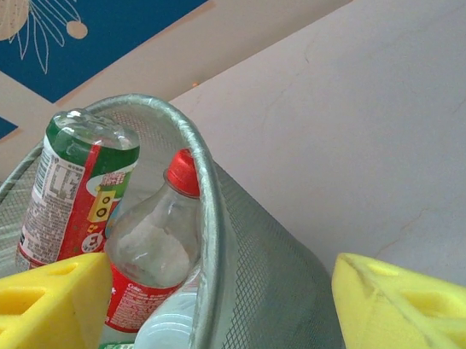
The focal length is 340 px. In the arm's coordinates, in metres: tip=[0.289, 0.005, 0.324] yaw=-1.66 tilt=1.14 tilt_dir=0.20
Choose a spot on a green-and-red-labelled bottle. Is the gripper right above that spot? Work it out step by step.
Green-and-red-labelled bottle: pixel (74, 189)
Where the gripper would land: (399, 342)
Offset right in the picture ≈ -0.128 m
Offset up in the picture ≈ 0.073 m
Picture right, in the arm's axes = (cos(yaw), sin(yaw)) = (cos(-1.66), sin(-1.66)) = (-0.089, -0.996)
Picture up, in the arm's axes = (-sin(yaw), cos(yaw)) = (0.996, -0.089)
Move = offset right · picture right + offset up · picture up = -0.128 · (-0.089, -0.996) + 0.073 · (0.996, -0.089) = (0.084, 0.121) m
Target = tip + move = (0.289, 0.005) + (0.084, 0.121) = (0.373, 0.126) m
Length of the move = √(0.084² + 0.121²) = 0.147 m
Lined up (within 0.02 m)? 0.147 ≥ 0.02, so no
